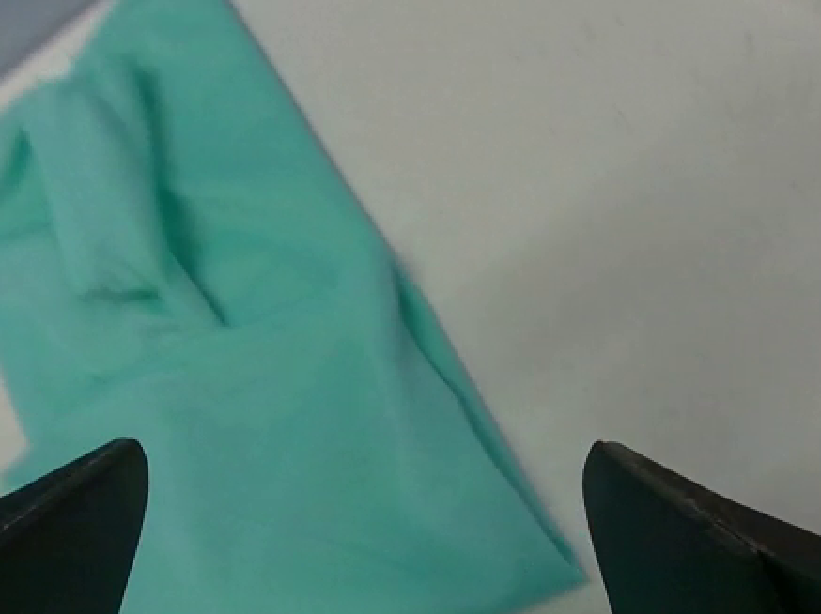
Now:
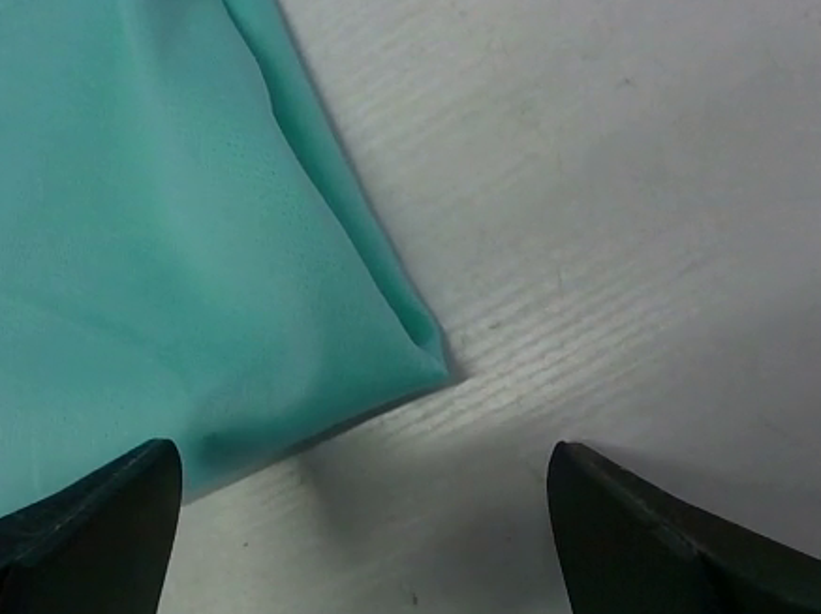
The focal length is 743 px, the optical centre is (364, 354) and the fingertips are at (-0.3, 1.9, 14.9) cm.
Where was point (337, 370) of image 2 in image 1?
[520, 577]
